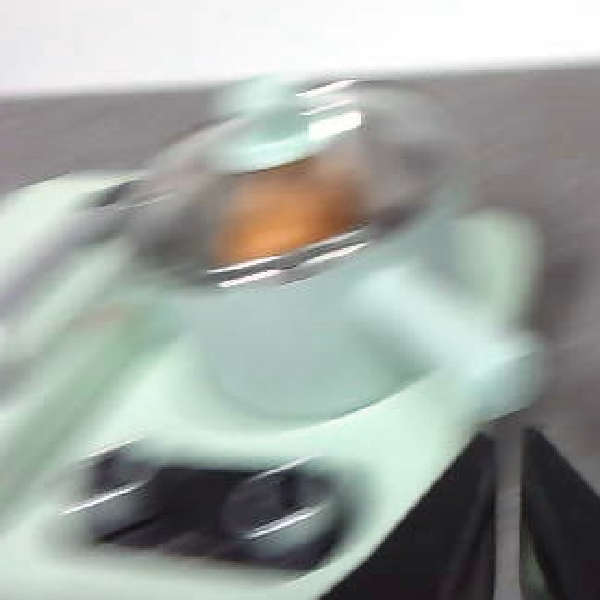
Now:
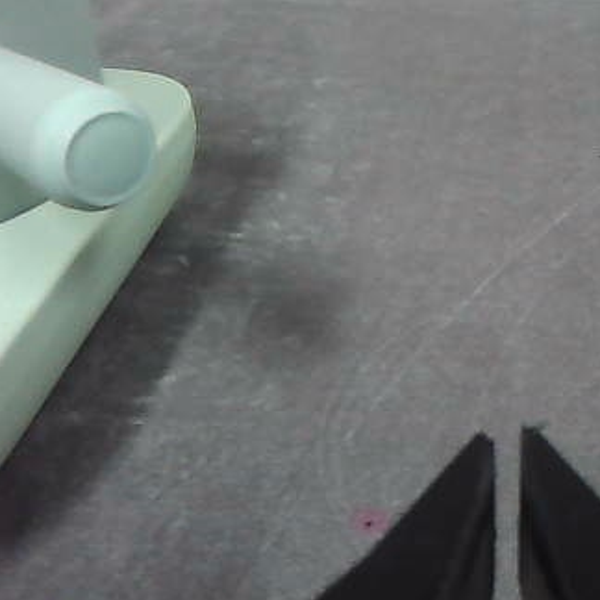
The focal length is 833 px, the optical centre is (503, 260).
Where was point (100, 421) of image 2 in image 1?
hidden
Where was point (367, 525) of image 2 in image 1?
out of view
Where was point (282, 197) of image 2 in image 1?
[595, 307]
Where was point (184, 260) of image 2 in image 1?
hidden
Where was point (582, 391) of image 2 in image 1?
out of view
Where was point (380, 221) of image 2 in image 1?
out of view
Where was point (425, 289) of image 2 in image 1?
out of view
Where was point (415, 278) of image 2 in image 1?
out of view
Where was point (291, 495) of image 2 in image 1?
out of view
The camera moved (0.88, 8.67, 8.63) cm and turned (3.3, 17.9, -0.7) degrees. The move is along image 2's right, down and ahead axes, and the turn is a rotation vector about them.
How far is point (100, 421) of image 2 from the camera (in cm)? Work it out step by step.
Match in image 1: hidden, so can't triangulate
Estimated depth ≈ 27.8 cm
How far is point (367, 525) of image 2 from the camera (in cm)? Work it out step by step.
Match in image 1: out of view, so can't triangulate
Estimated depth ≈ 24.9 cm
